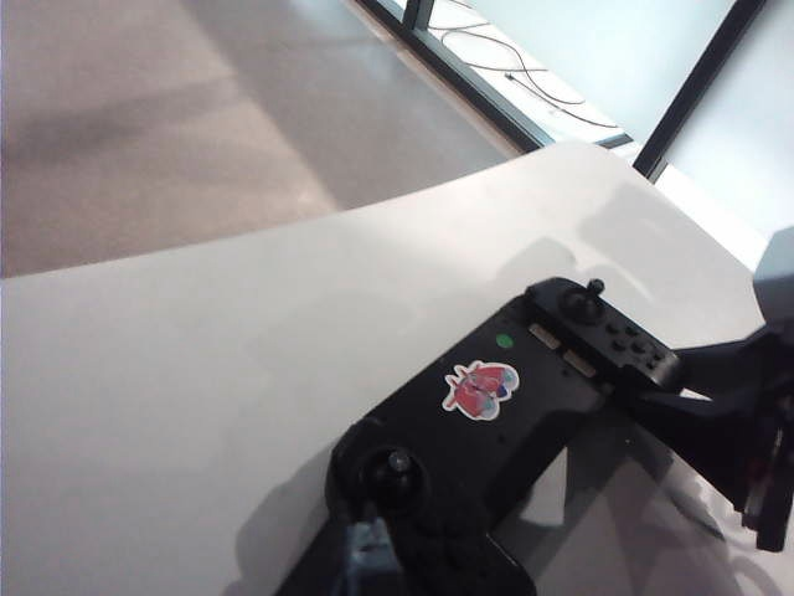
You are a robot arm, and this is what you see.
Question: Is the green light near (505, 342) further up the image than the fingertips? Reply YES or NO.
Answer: YES.

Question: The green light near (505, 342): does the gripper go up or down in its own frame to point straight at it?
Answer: Go down.

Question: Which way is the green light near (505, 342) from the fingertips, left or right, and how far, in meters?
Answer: Just about 0.064 m right.

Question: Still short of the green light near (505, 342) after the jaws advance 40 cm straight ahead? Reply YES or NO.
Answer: NO

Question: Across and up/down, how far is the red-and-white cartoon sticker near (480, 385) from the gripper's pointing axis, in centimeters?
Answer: Move 4.7 cm right and 10.8 cm down.

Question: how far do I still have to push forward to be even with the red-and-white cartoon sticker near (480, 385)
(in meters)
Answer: 0.178 m or so.

